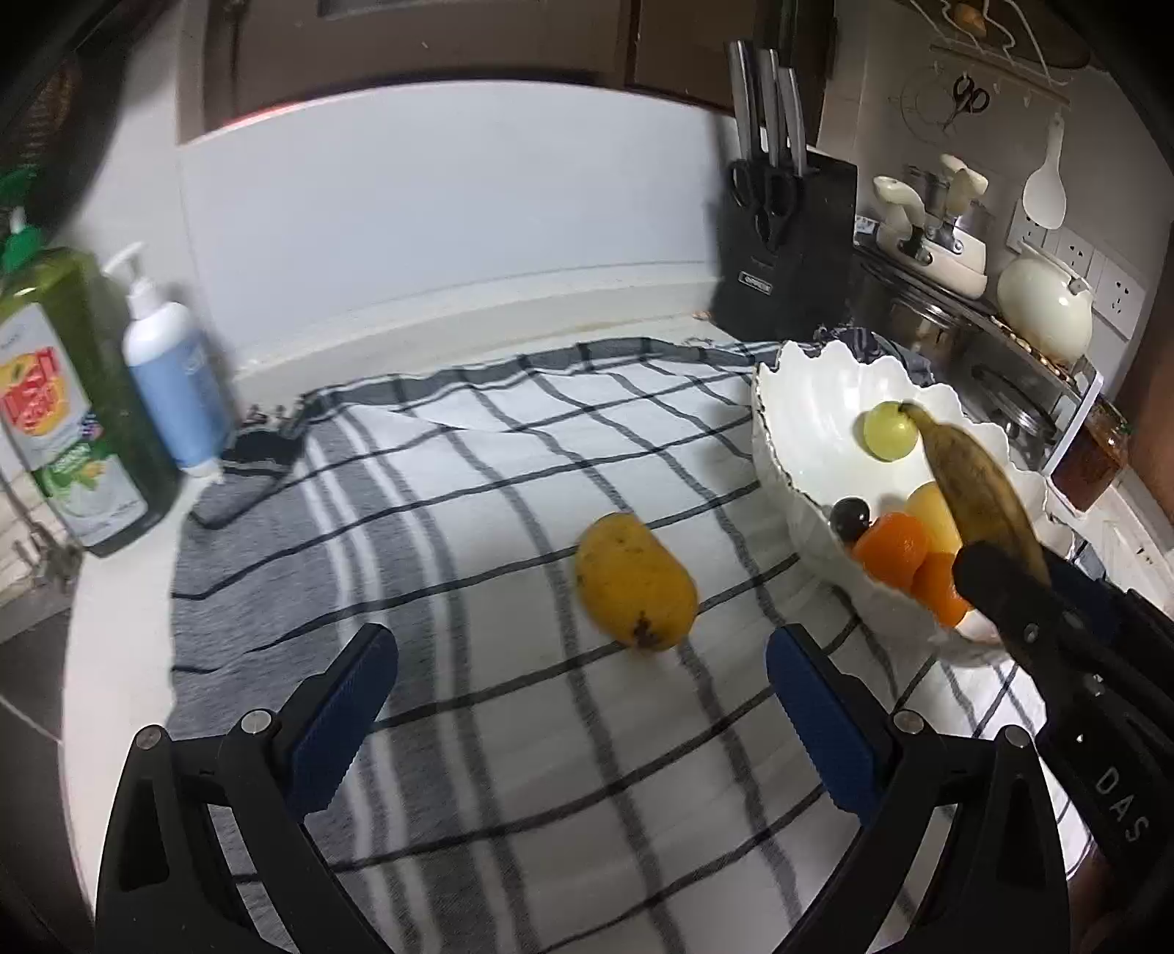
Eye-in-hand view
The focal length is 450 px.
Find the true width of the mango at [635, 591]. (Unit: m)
0.049 m
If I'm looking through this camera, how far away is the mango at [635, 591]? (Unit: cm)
18.9 cm
